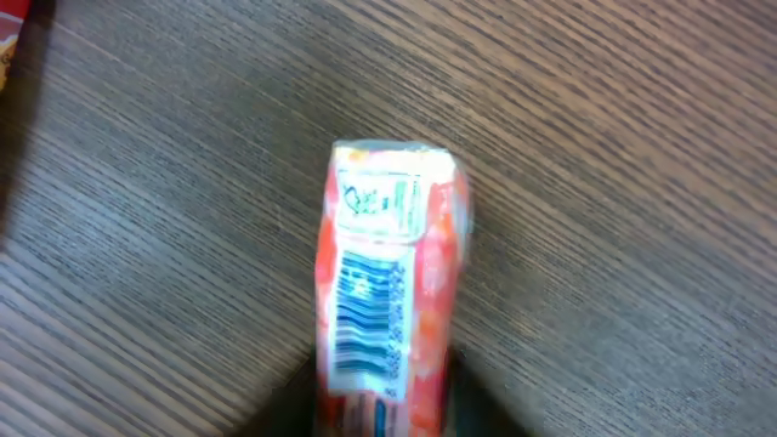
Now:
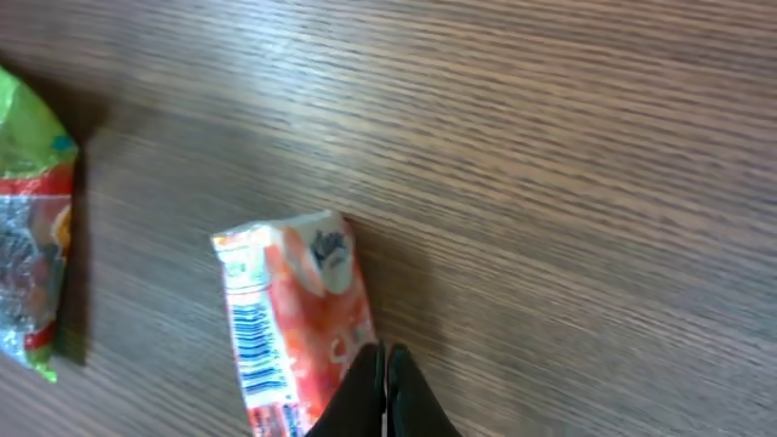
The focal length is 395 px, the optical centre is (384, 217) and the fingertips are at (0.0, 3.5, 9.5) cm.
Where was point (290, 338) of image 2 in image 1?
[424, 320]
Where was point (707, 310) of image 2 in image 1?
out of view
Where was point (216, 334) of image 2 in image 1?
[214, 269]
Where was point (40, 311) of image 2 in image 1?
out of view
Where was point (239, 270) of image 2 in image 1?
[379, 205]
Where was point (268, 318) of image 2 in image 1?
[404, 286]
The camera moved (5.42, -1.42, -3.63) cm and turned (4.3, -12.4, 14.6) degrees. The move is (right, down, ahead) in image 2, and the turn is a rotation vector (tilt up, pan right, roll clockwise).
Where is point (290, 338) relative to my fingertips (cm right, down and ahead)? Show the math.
Match in image 1: (424, 320)
Lens distortion: small
Without the rotation = (424, 320) rotated by (-4.3, 12.4, -14.6) degrees = (546, 333)
Parallax in x = 546 - 290 = 256 px
Pixels from centre = 546 - 384 = 162 px
Depth = (focal length · move right - pixels from centre · move ahead) / parallax = (395 · 5.42 - 162 · (-3.63)) / 256 = (2140.9 - (-588.06)) / 256 = 2728.96 / 256 = 10.7 cm
Right of the camera = (x - centre x) · depth / focal length = (290 - 384) · 10.7 / 395 = -2.5 cm
Down from the camera = (y - centre y) · depth / focal length = (338 - 217) · 10.7 / 395 = 3.3 cm
From the fingertips = (right, down, depth) - fingertips = (-2.5, 3.3, 10.7) - (0.0, 3.5, 9.5) = (-2.5, -0.2, 1.2) cm
Between the fingers? maybe
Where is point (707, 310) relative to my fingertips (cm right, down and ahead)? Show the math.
Match in image 1: out of view, so can't triangulate
Depth by eye ≈ 11.8 cm
Right of the camera ≈ 9.8 cm
Down from the camera ≈ 2.8 cm
From the fingertips = (right, down, depth) - fingertips = (9.8, 2.8, 11.8) - (0.0, 3.5, 9.5) = (9.8, -0.7, 2.3) cm
Between the fingers? no
